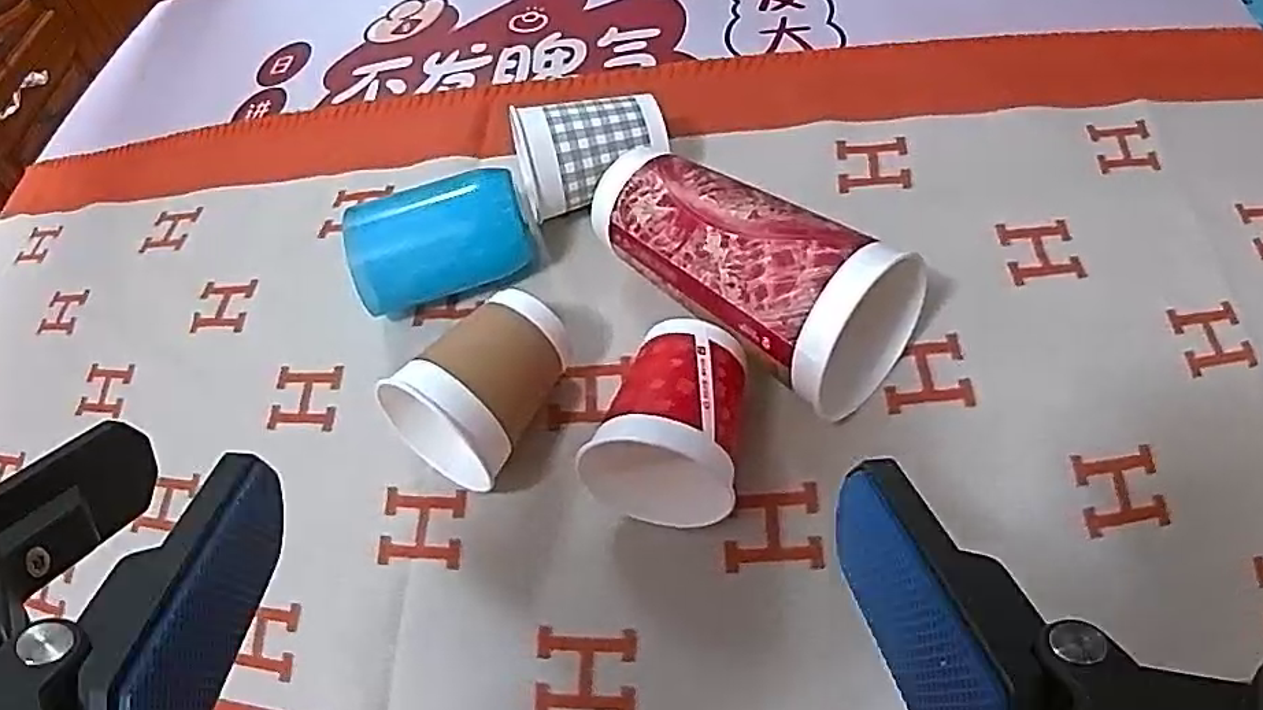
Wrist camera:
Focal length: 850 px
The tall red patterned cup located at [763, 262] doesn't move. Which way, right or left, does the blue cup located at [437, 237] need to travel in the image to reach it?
right
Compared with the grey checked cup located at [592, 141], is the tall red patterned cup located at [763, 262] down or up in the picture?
down
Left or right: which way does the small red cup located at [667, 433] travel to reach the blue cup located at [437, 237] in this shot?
left
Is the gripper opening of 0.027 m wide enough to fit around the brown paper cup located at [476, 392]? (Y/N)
N
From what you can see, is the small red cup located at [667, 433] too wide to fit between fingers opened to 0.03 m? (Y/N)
Y
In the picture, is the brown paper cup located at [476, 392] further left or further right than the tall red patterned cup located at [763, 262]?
left
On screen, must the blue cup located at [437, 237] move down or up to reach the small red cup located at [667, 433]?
down
